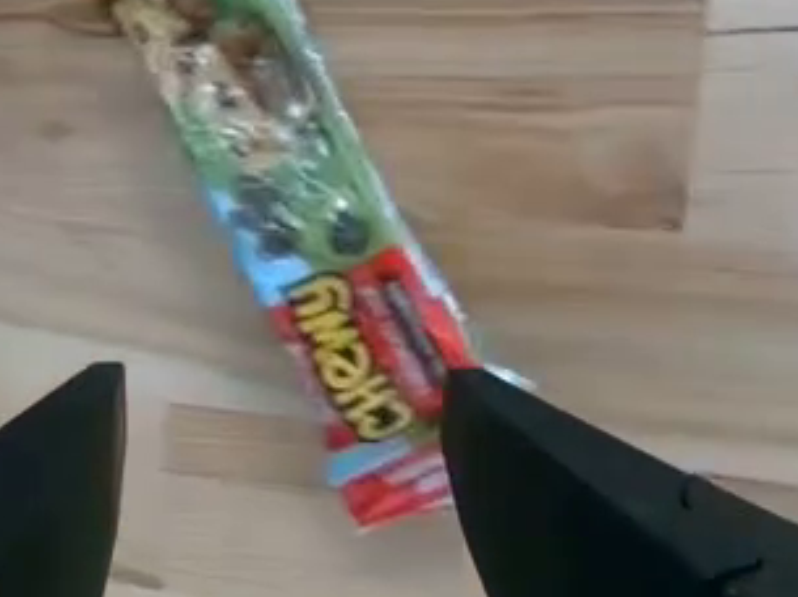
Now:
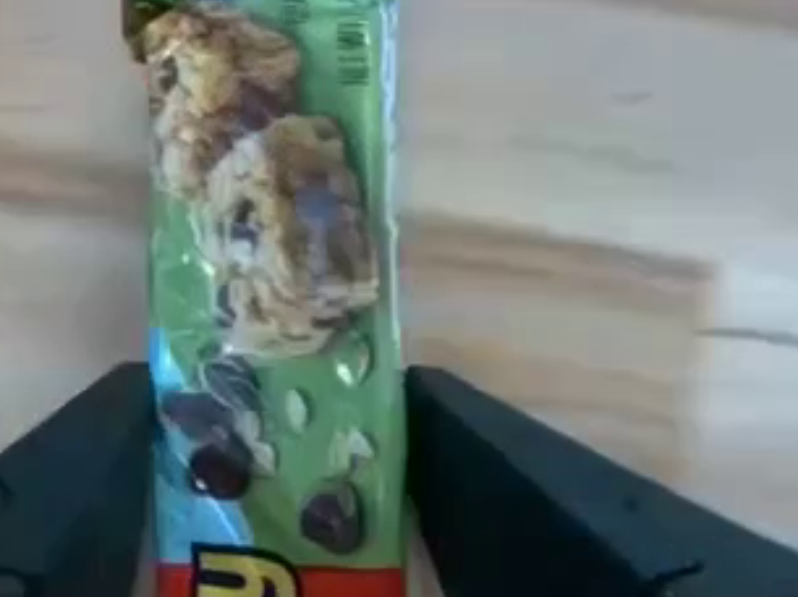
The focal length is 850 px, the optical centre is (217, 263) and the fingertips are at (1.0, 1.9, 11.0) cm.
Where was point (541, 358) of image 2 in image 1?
[586, 76]
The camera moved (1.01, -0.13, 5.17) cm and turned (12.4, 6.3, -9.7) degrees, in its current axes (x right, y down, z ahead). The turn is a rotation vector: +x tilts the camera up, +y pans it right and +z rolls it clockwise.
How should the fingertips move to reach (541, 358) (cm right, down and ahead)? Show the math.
Same point in image 1: (586, 76)
Lens distortion: small
With the camera's turn undone = (586, 76) rotated by (-12.4, -6.3, 9.7) degrees = (484, 319)
Shift in x = 484 - 541 = -57 px
Pixels from centre = 484 - 217 = 267 px
Depth = (focal length × move right - pixels from centre × move ahead) / shift = (850 × 1.01 - 267 × 5.17) / (-57) = (858.5 - 1380.39) / (-57) = -521.89 / (-57) = 9.2 cm
Right of the camera = (x - centre x) × depth / focal length = (541 - 217) × 9.2 / 850 = 3.5 cm
Down from the camera = (y - centre y) × depth / focal length = (358 - 263) × 9.2 / 850 = 1.0 cm
Offset = (right, down, depth) - fingertips = (3.5, 1.0, 9.2) - (1.0, 1.9, 11.0) = (2.5, -0.9, -1.8) cm
Between the fingers? maybe
